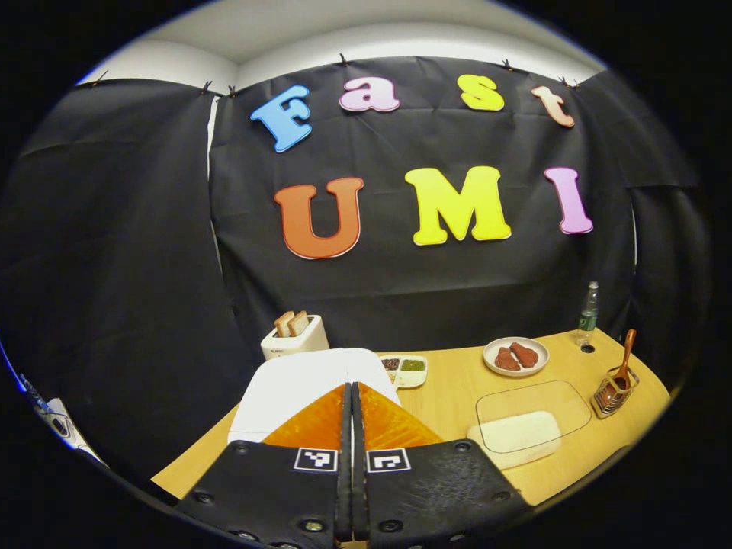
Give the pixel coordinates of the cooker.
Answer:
(312,381)

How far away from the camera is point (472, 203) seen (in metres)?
0.758

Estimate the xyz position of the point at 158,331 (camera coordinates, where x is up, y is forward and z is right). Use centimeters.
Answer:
(-20.8, 55.4, -67.4)

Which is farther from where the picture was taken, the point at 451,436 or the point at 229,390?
the point at 229,390

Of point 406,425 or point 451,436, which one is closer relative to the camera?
point 406,425

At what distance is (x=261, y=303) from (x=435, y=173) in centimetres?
82.5

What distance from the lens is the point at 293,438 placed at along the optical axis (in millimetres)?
78

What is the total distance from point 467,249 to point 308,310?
0.605 metres

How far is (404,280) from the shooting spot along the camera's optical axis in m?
0.811

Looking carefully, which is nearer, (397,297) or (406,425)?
(406,425)

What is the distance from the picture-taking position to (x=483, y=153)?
0.720m

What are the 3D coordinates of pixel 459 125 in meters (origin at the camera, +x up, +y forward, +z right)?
(0.640, 0.708, 0.357)

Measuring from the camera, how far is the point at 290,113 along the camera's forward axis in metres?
0.744

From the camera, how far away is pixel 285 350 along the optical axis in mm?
511

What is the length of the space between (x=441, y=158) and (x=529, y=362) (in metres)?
0.795

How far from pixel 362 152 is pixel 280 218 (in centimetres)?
39.9

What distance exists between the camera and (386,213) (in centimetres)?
79.3

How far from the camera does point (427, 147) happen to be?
0.746m
